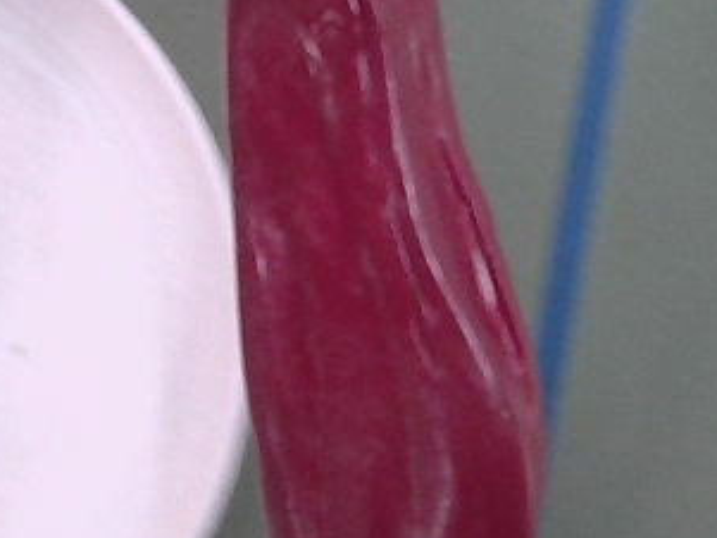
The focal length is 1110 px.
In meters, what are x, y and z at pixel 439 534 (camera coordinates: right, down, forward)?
(0.011, 0.035, 0.148)

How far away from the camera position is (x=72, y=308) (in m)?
0.268

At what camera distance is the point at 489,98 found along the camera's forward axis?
11.82 inches

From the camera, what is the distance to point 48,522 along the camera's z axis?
0.864 feet

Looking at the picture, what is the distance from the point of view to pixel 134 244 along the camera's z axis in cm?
26.7

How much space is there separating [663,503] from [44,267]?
179 mm

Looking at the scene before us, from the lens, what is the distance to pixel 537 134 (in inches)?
11.96

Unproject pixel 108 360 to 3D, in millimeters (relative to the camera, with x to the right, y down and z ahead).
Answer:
(-61, 22, 269)

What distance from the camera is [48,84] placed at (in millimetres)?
263

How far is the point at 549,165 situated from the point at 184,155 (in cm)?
10.5

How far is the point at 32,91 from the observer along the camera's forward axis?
0.863 feet

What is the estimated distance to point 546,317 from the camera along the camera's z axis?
12.03 inches

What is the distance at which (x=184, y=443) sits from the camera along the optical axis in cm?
26.1

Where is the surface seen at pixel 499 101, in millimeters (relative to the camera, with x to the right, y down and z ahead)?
(38, -46, 301)
